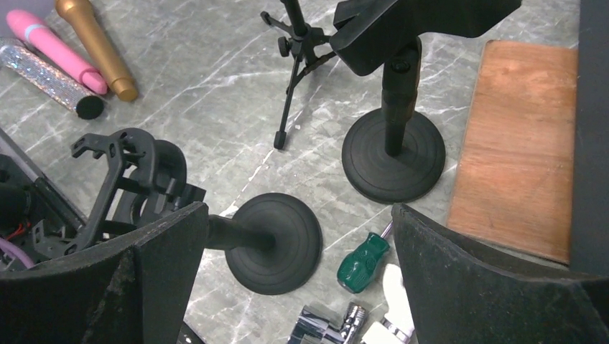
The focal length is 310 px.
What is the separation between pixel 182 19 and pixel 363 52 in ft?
1.384

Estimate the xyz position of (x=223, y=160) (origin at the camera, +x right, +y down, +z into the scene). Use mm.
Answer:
(-108, -12, 389)

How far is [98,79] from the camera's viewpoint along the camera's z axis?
44.1 centimetres

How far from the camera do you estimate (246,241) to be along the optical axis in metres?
0.265

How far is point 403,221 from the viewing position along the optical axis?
0.423ft

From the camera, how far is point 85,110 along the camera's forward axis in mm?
430

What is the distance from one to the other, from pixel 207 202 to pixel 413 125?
0.254 meters

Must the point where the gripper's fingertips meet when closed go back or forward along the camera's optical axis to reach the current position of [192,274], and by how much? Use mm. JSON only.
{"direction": "back", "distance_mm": 20}

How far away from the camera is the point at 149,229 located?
10.6cm

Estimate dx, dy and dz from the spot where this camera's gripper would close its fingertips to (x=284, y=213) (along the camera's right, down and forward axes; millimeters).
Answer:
(-23, 29, 190)

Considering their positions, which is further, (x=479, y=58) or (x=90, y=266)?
(x=479, y=58)

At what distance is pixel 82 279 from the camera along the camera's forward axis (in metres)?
0.069

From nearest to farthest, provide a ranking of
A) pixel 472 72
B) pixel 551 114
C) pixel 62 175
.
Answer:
pixel 551 114 < pixel 472 72 < pixel 62 175

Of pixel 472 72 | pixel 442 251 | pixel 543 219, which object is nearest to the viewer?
pixel 442 251

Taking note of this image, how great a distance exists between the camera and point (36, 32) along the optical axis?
0.477 m

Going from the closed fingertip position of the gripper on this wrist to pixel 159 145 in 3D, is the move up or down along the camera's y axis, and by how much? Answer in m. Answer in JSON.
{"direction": "up", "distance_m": 0.035}

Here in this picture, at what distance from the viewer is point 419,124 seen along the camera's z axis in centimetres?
33.2

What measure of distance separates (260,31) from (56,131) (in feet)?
1.118

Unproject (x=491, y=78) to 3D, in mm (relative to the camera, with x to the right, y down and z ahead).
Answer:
(196, -100, 334)

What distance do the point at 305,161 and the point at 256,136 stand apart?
7.2cm

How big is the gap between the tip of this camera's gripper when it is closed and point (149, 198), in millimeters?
102

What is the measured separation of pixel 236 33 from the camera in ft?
1.438

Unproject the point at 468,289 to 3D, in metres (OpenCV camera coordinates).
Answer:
(0.039, 0.029, 0.076)

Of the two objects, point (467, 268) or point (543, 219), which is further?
point (543, 219)

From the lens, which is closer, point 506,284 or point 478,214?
point 506,284

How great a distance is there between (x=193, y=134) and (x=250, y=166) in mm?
96

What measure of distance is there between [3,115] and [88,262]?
2.010 ft
